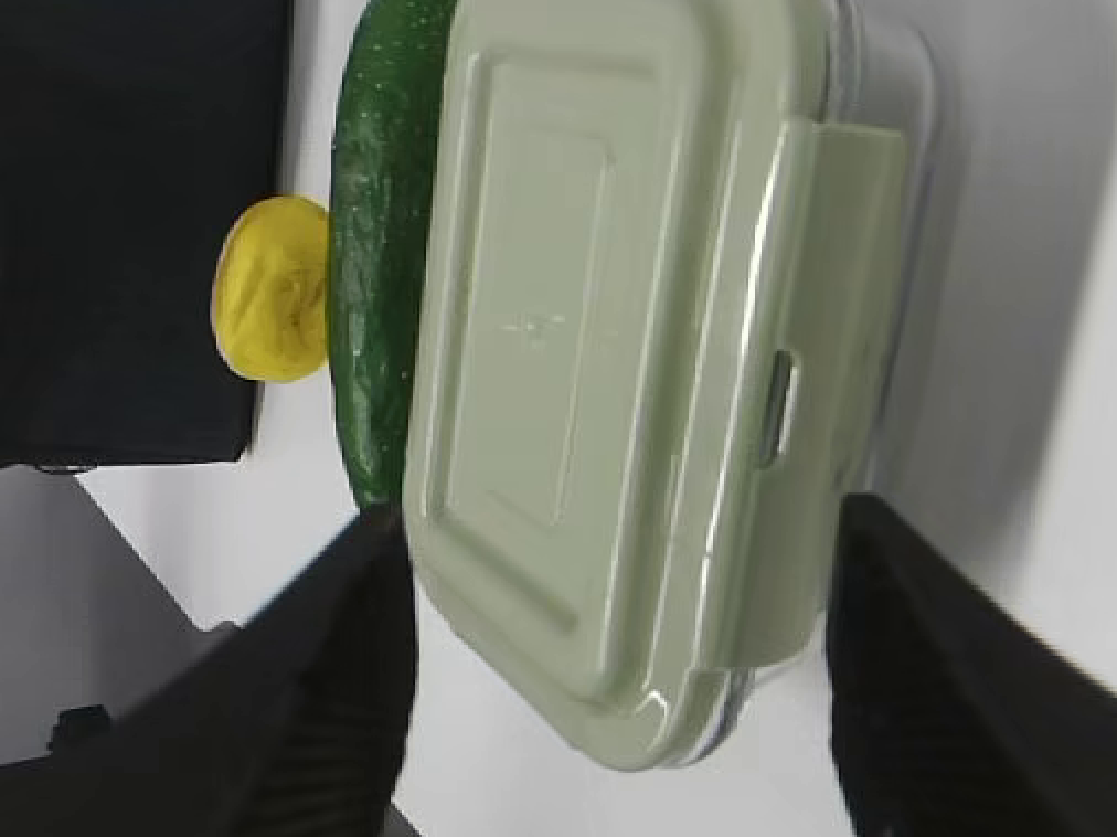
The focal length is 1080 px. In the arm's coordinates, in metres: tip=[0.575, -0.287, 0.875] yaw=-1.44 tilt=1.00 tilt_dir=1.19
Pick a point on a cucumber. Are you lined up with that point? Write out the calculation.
Cucumber: at (389, 98)
Where the gripper would land if it went straight down: (1073, 494)
Gap right in the image ≈ -0.177 m
Gap up in the image ≈ 0.093 m
Image right, in the arm's axes = (cos(yaw), sin(yaw)) = (cos(-1.44), sin(-1.44)) = (0.130, -0.991)
Image up, in the arm's axes = (-sin(yaw), cos(yaw)) = (0.991, 0.130)
Move = gap right × image right + gap up × image up = -0.177 × (0.130, -0.991) + 0.093 × (0.991, 0.130) = (0.069, 0.187) m
Target = tip + move = (0.575, -0.287) + (0.069, 0.187) = (0.644, -0.100) m
Distance to move = √(0.069² + 0.187²) = 0.199 m
Lined up (within 0.02 m)? 0.199 ≥ 0.02, so no
